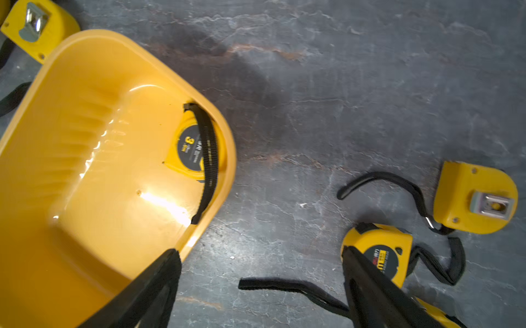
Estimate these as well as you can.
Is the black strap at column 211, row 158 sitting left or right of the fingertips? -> left
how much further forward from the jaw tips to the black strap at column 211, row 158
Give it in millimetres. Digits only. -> 74
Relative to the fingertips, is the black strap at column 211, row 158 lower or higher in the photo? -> higher
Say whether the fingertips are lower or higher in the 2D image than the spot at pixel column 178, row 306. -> higher
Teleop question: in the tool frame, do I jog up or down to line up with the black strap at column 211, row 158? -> up
